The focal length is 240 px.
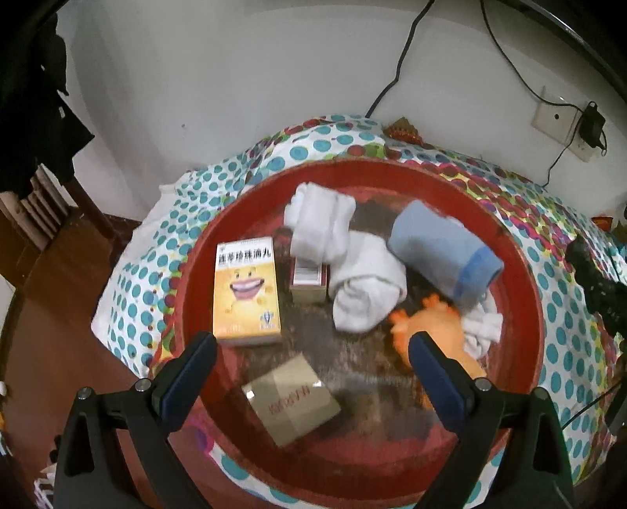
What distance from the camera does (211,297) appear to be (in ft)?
0.66

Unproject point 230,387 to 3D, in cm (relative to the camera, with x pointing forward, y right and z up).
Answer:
(16.4, -6.4, -9.5)

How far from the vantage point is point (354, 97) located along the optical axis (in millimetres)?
334

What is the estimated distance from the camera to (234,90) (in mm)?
370

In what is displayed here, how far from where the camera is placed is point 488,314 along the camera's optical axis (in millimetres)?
154

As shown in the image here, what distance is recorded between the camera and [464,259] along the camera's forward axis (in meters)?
0.14

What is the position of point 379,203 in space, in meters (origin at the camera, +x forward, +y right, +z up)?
(0.267, 0.078, 0.073)

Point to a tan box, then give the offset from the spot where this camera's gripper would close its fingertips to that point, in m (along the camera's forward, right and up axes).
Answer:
(292, 401), offset (-0.009, -0.011, -0.043)

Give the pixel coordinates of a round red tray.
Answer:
(525, 274)

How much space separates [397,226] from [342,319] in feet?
0.27

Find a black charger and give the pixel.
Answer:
(592, 125)

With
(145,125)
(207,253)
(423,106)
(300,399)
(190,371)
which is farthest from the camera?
(145,125)

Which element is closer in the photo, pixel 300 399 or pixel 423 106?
pixel 300 399

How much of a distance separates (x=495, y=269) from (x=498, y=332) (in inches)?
2.51

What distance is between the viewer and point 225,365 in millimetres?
175

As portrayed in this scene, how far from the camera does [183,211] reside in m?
0.49

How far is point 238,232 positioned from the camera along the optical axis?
0.773ft

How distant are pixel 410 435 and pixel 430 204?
0.25 metres

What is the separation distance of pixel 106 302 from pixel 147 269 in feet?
0.52

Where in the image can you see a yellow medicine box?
[247,290]

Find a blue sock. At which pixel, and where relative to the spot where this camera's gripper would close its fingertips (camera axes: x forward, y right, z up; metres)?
(447, 259), offset (0.016, 0.092, 0.040)

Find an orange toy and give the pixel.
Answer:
(435, 333)

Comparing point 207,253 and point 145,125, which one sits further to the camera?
point 145,125
